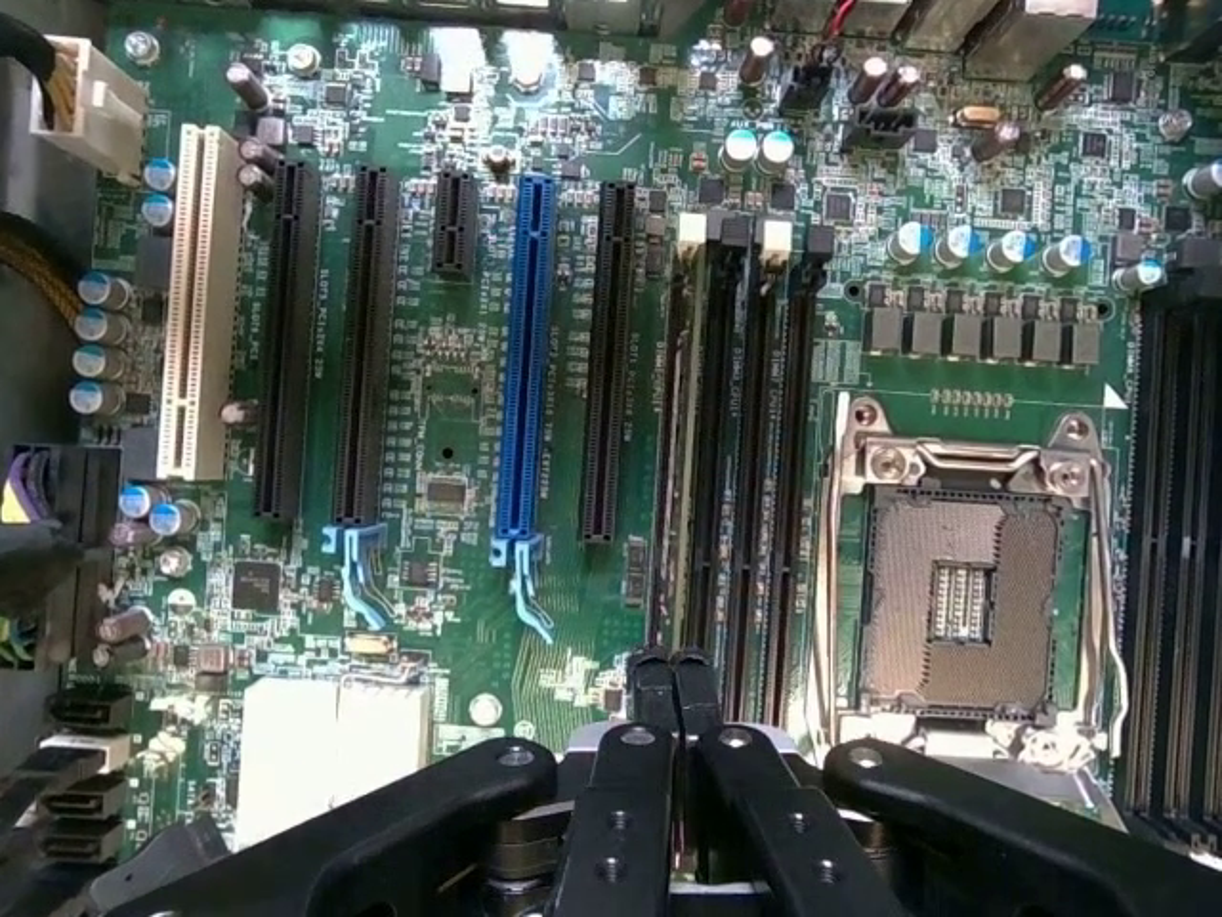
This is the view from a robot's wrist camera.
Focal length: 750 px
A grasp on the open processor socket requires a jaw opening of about eight centimetres.
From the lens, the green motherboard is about twenty centimetres away.
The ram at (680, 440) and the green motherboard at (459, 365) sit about six centimetres from each other.
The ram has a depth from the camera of nineteen centimetres.
